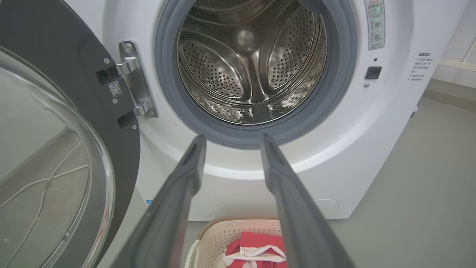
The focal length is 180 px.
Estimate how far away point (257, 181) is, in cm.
44.8
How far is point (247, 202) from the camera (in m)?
0.500
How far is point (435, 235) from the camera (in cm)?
51.6
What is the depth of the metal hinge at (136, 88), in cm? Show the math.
True size: about 12.6 cm
Edges: (122, 41), (144, 115)
Apparent size = sqrt((144 - 122)^2 + (115 - 41)^2) = 77 px
Distance = focal length * true size / apparent size = 180 * 12.6 / 77 = 29.5 cm
